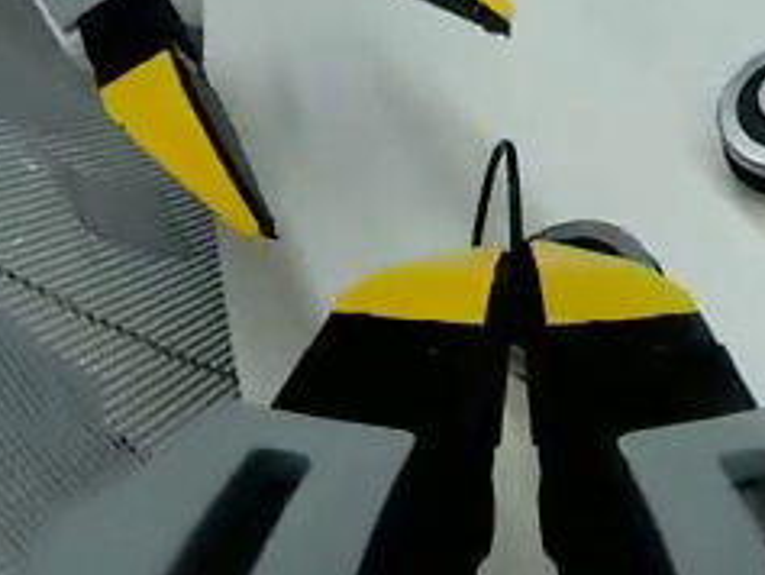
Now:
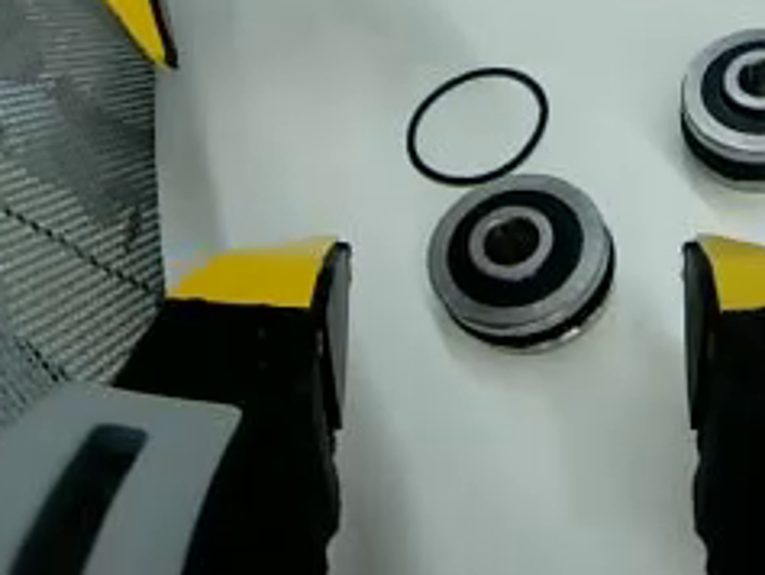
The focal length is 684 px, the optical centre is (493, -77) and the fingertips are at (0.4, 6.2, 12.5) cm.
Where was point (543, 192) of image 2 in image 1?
[587, 237]
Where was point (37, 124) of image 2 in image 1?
[110, 231]
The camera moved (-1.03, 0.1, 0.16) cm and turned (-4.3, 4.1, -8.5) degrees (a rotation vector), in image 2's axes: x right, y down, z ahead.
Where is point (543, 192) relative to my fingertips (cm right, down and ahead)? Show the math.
Same point in image 1: (587, 237)
Lens distortion: large, but it has little effect on this depth
Without the rotation = (587, 237) rotated by (4.3, -4.1, 8.5) degrees = (494, 182)
Disparity in x = 494 - 543 = -49 px
Pixels from centre = 494 - 493 = 1 px
Depth = (focal length · move right - pixels from centre · move ahead) / disparity = (684 · (-1.03) - 1 · 0.16) / (-49) = (-704.52 - 0.16) / (-49) = -704.68 / (-49) = 14.4 cm
Right of the camera ≈ 1.1 cm
Down from the camera ≈ 6.0 cm
Offset = (right, down, depth) - fingertips = (1.1, 6.0, 14.4) - (0.4, 6.2, 12.5) = (0.7, -0.2, 1.9) cm
Would closing now pinch that exact spot? no
